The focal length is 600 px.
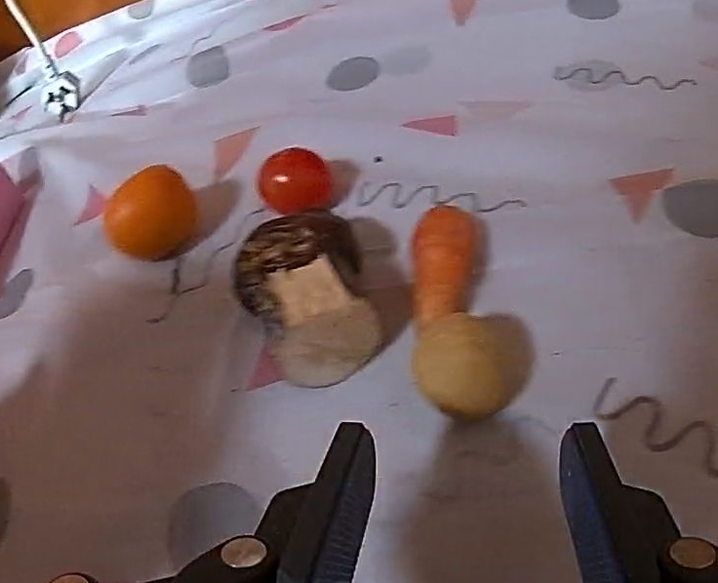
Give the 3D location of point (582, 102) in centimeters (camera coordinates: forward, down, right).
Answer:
(24.0, -8.3, 9.6)

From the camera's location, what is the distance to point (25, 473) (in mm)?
186

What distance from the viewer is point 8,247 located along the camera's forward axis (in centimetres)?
29.7

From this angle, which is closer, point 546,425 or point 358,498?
point 358,498

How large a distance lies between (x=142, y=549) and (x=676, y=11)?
1.139 ft

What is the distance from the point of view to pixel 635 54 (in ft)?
0.839

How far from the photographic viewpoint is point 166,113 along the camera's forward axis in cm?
34.1

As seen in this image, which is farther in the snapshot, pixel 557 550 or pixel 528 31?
pixel 528 31

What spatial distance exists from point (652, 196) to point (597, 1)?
16.3 cm

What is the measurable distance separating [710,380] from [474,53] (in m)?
0.217

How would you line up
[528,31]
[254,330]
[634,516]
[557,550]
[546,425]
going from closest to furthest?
[634,516] → [557,550] → [546,425] → [254,330] → [528,31]

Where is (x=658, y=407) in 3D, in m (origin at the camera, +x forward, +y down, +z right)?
(0.140, 0.031, 0.077)

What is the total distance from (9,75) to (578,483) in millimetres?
624

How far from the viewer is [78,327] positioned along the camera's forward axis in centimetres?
23.1

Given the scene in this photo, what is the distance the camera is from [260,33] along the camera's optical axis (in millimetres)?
337

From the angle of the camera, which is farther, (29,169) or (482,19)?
(29,169)

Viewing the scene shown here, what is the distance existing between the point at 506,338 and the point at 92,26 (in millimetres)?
484

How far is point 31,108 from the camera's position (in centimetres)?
46.5

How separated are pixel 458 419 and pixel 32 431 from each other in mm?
158

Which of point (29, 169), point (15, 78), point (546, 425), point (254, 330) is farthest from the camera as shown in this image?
point (15, 78)

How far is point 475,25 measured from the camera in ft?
1.002

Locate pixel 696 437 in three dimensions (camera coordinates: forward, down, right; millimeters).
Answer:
(131, 38, 83)

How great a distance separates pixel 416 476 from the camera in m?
0.149
